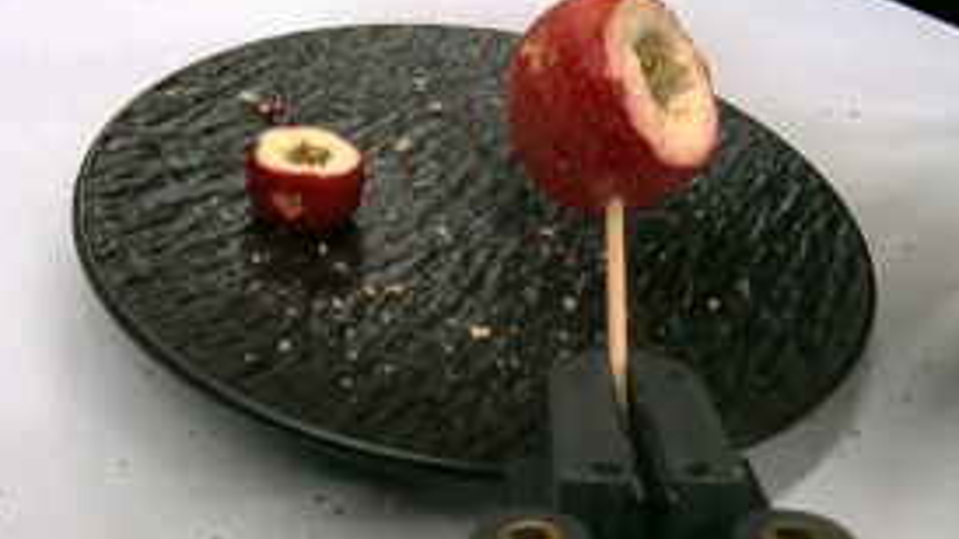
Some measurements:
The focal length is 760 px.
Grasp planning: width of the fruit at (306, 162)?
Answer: Approx. 0.03 meters.
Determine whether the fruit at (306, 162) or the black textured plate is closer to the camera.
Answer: The black textured plate.
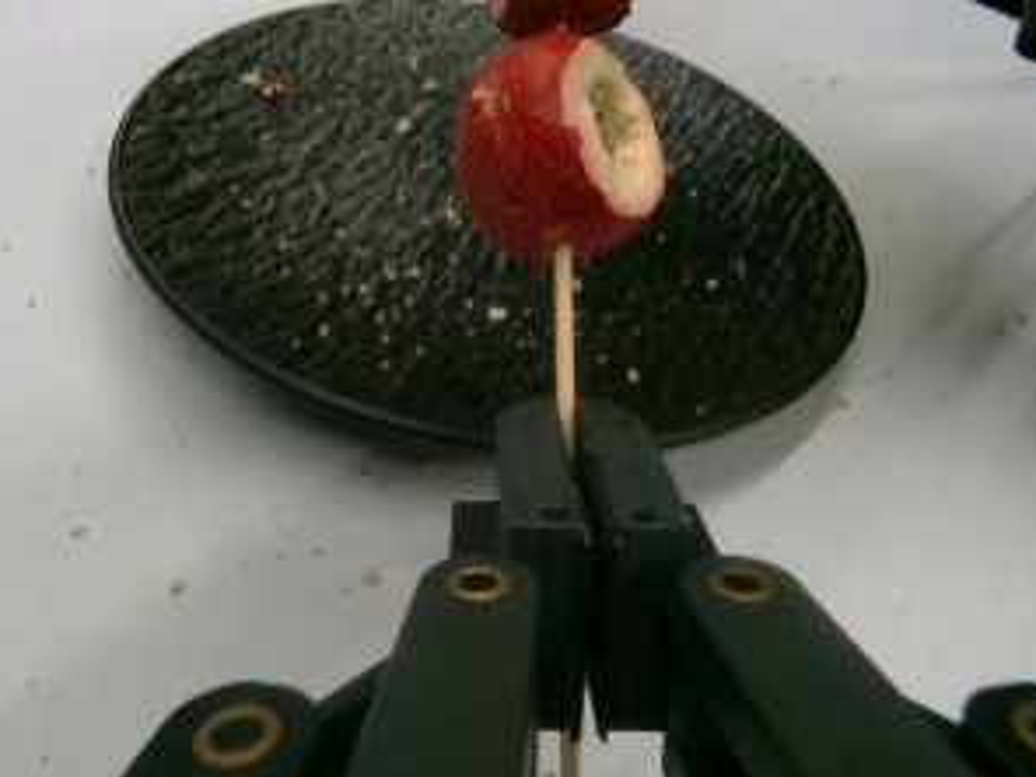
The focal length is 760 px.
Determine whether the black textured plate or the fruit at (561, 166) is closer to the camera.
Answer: The fruit.
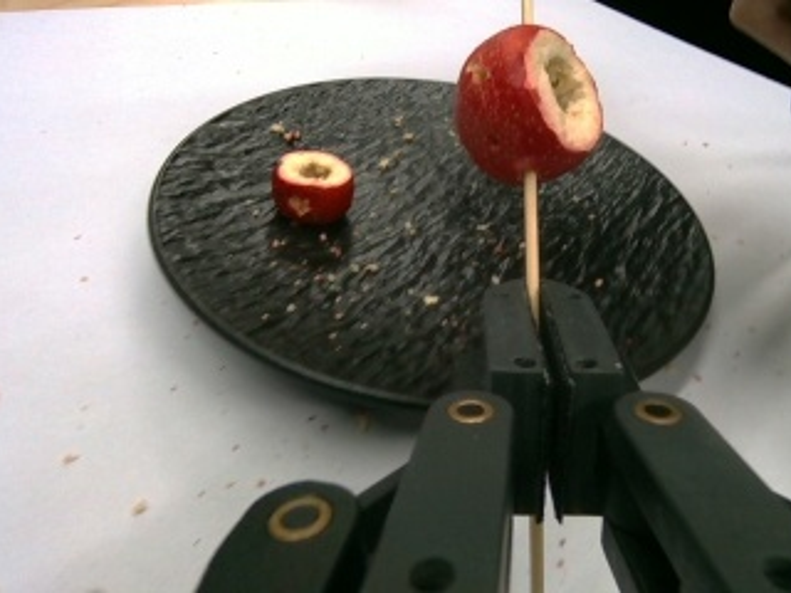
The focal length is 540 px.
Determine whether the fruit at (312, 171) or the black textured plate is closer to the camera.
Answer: The black textured plate.
